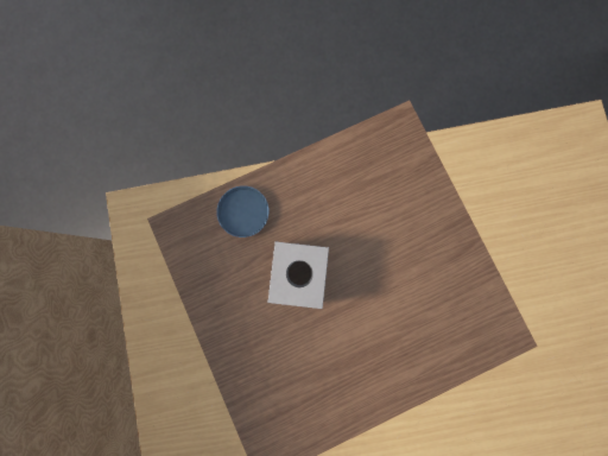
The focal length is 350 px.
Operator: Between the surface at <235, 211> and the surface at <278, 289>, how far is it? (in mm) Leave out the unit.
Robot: 142
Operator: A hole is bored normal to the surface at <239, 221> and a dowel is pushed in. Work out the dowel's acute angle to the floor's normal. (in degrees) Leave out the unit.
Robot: 0
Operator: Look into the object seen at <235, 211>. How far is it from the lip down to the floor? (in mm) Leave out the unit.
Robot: 10
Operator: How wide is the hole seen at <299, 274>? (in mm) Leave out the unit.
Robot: 35
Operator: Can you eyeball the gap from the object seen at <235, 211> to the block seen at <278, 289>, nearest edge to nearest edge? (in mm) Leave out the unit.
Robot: 32
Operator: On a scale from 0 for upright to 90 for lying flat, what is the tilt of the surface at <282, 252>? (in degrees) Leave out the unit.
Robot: 90
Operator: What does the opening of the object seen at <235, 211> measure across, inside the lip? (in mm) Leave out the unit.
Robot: 73
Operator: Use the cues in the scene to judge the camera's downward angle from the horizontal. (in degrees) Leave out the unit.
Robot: 84
